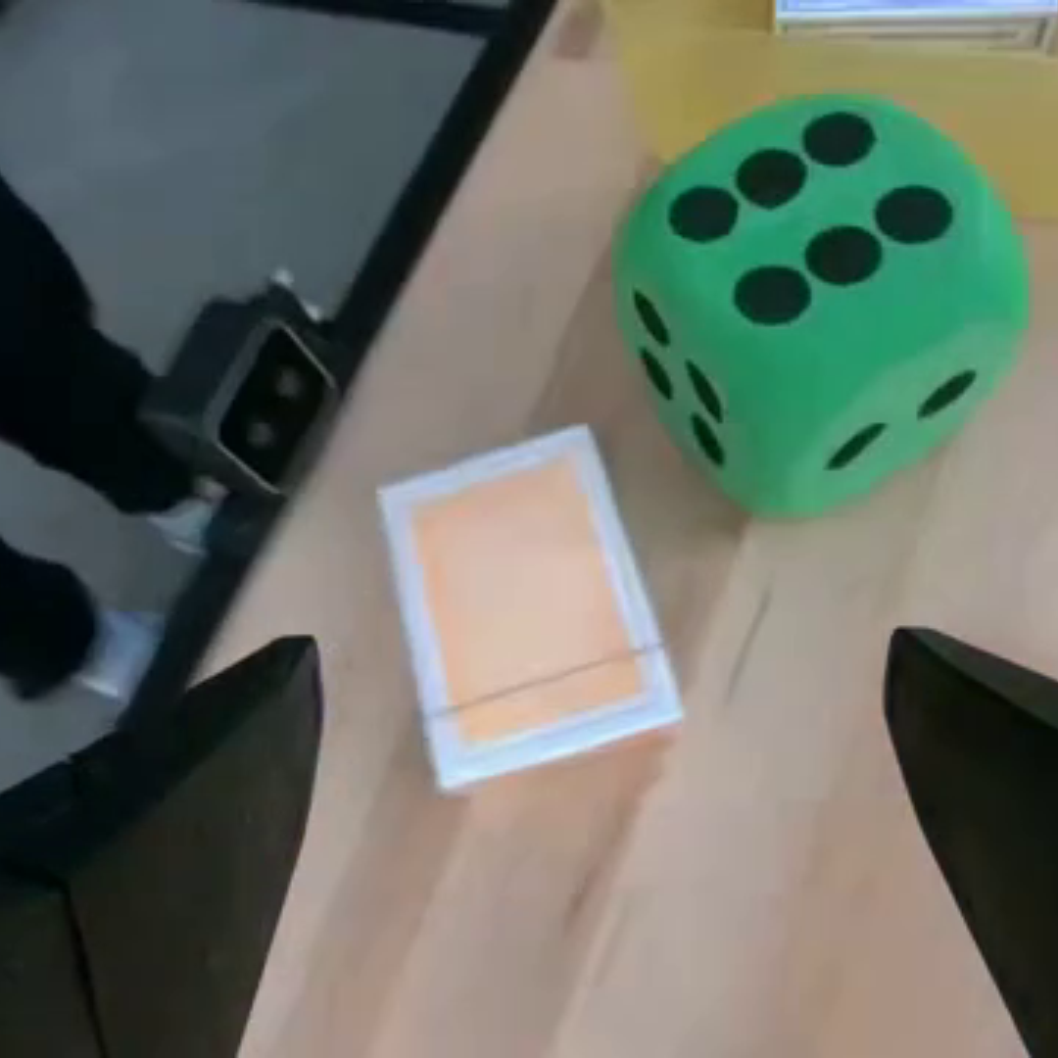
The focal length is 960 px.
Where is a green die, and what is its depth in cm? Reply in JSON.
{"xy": [818, 268], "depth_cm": 21.6}
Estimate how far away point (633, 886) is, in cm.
24.6
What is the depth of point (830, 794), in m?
0.246
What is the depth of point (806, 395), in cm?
21.4
